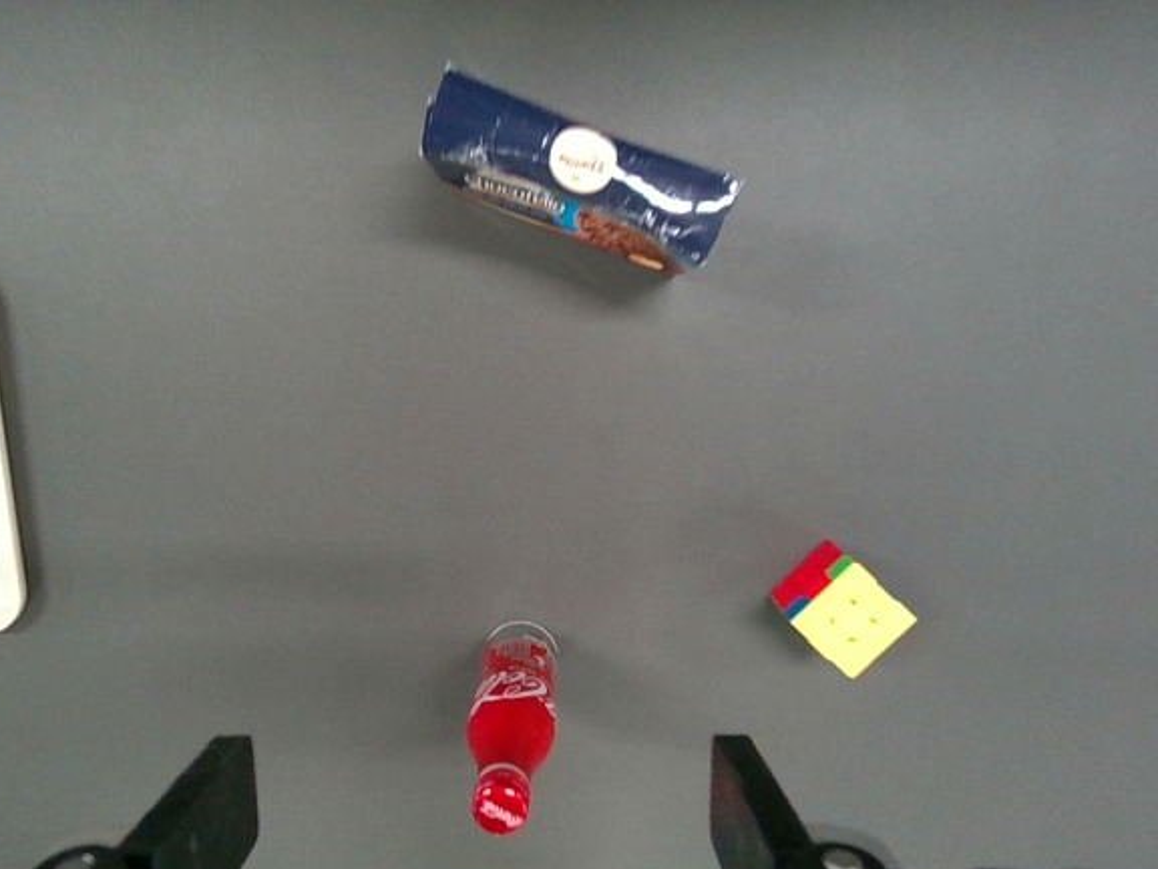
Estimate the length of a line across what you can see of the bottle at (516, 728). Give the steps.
True size ≈ 4.9 cm
Endpoints: (469, 727), (553, 729)
Size in the image = √((553 - 469)² + (729 - 727)²) = 84 px
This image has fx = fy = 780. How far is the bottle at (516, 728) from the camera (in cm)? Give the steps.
Depth = focal length × true size / size in the image = 780 × 4.9 / 84 = 45.5 cm
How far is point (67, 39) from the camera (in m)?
0.49
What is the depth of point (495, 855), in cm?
59.2
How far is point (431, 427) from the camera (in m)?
0.53
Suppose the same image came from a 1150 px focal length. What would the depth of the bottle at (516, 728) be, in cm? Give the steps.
Depth = focal length × true size / size in the image = 1150 × 4.9 / 84 = 67.1 cm
